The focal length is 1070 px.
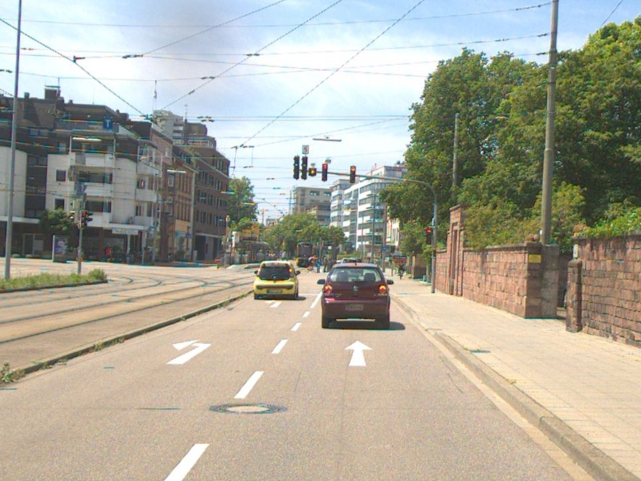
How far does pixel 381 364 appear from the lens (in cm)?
1551

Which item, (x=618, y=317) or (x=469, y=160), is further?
(x=469, y=160)

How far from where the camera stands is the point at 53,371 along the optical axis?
14.5 metres

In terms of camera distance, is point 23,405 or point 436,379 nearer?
point 23,405

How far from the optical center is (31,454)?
8244 mm

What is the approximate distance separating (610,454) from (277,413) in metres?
3.81

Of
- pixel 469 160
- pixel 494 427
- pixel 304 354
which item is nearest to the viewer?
pixel 494 427

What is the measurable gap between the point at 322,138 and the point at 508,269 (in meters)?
32.5

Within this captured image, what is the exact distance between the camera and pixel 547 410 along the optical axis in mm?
10018

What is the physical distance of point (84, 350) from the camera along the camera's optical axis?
17516 millimetres

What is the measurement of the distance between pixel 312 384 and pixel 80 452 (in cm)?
499

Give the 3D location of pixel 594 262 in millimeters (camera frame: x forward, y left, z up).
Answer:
(22286, -5799, -428)

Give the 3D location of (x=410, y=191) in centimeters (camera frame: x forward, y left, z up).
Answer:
(6377, -539, 280)

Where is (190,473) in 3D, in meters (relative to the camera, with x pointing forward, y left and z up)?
(7.44, 0.90, -1.54)

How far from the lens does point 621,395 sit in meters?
11.1

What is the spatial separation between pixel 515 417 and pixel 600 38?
51178mm

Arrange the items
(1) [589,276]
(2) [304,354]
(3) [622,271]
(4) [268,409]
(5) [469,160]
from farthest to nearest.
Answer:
(5) [469,160]
(1) [589,276]
(3) [622,271]
(2) [304,354]
(4) [268,409]

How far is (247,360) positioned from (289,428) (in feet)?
21.8

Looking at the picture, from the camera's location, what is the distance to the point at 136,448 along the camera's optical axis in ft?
27.9

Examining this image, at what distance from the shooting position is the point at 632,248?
19.3 meters

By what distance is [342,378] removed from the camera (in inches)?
541

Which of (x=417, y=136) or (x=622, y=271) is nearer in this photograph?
(x=622, y=271)

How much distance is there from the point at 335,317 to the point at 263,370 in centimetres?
1006
